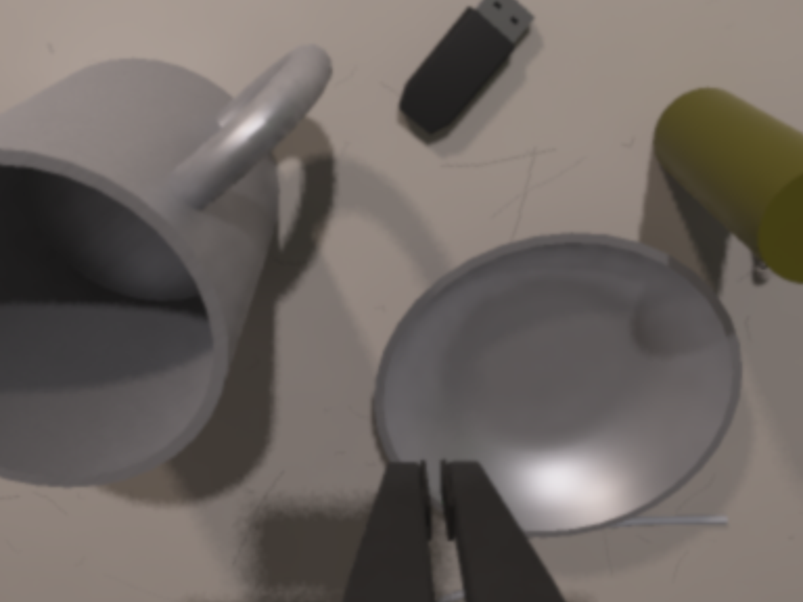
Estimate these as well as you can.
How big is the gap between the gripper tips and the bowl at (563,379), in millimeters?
122
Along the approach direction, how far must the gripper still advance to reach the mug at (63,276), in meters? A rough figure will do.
0.09
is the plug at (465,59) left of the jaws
No.
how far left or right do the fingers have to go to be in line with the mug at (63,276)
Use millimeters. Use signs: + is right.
-107
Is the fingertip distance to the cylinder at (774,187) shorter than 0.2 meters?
Yes.
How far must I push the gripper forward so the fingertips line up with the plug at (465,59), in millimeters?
83
